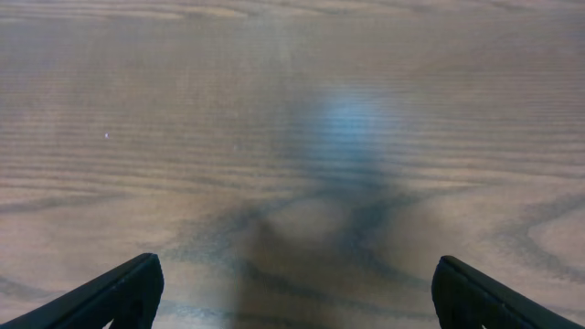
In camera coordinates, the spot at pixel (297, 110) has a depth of 24 centimeters.
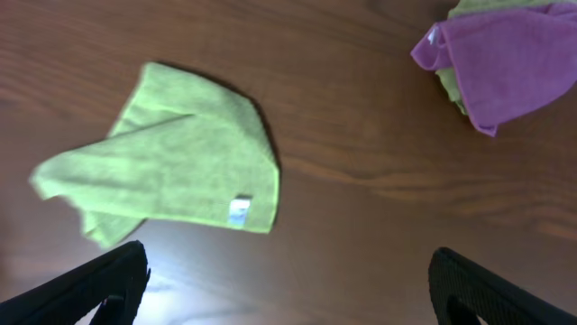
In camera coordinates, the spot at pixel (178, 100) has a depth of 38 centimeters.
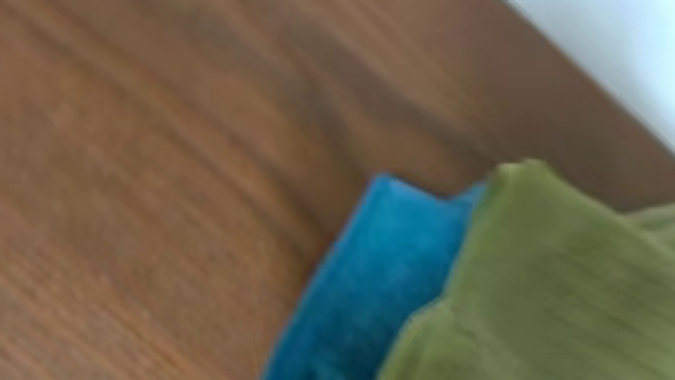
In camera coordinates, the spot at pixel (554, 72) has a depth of 33 centimeters.
